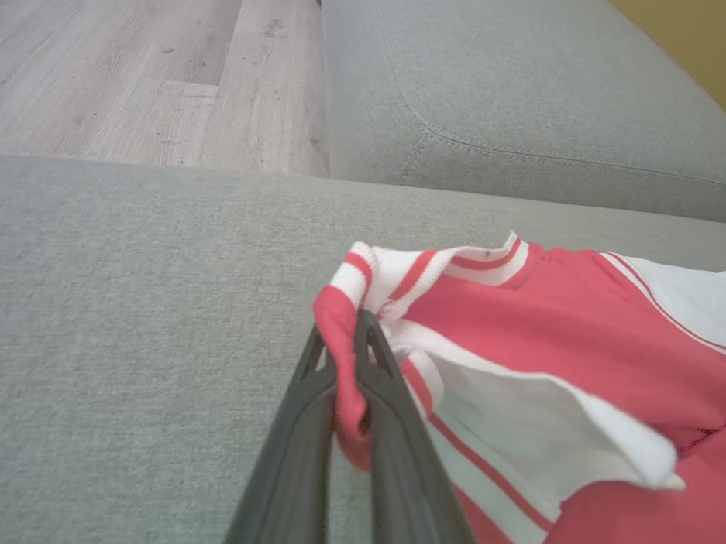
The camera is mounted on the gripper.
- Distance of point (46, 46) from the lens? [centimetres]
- 90.6 centimetres
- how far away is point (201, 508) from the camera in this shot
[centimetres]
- 12.2 centimetres
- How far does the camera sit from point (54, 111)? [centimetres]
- 77.2 centimetres
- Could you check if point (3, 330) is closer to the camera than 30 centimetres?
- Yep
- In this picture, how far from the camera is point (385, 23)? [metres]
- 0.520 metres
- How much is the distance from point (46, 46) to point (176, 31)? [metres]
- 0.329 metres
